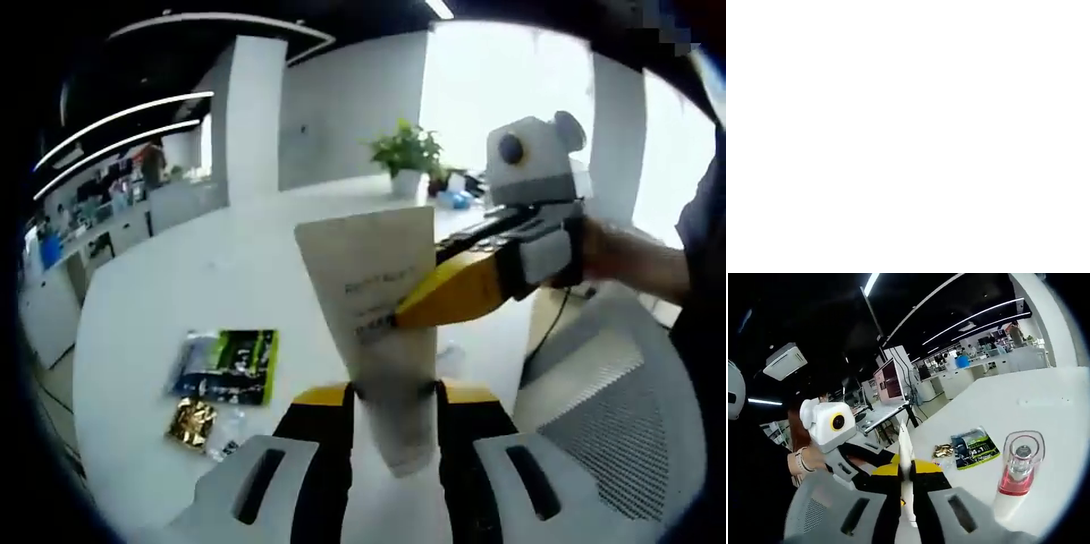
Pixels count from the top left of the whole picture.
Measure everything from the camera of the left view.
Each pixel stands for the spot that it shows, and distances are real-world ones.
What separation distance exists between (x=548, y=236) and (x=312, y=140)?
3.171 m

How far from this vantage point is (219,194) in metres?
0.925

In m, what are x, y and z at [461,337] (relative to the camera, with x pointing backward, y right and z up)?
(-0.310, 0.103, -0.079)

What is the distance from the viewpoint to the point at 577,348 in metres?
0.210

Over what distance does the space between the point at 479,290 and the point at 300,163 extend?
326.0 cm

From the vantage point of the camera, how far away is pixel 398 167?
959 millimetres

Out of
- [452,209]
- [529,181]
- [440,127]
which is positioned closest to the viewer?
[529,181]

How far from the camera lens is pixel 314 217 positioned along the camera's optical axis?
28.48 inches

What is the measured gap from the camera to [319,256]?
0.084 meters

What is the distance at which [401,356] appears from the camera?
0.104 m

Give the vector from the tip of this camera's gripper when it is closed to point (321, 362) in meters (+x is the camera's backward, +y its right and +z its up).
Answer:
(-0.137, -0.072, -0.048)

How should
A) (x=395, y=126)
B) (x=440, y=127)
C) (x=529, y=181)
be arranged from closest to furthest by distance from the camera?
(x=529, y=181) → (x=440, y=127) → (x=395, y=126)

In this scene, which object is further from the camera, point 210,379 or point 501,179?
point 210,379

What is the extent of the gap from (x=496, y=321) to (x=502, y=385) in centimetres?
12.0

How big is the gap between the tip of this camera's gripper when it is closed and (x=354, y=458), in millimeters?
120

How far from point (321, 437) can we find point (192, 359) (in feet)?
0.942

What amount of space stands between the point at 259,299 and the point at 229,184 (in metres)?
2.434

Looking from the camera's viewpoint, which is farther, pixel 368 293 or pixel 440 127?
pixel 440 127

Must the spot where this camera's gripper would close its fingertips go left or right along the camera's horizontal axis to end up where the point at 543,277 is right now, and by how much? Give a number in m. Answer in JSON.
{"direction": "right", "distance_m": 0.080}

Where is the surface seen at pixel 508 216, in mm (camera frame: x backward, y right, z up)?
(-149, 86, 44)

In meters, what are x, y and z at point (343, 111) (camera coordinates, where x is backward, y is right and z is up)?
(-2.297, -0.502, 1.966)

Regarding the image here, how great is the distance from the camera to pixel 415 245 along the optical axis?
0.096m

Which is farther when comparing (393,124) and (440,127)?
(393,124)

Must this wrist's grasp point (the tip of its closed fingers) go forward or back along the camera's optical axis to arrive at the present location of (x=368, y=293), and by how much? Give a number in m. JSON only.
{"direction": "back", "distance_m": 0.032}

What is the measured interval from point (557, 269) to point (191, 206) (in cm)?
141.0

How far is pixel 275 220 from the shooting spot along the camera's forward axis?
0.682 m

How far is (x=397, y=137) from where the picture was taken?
0.930m
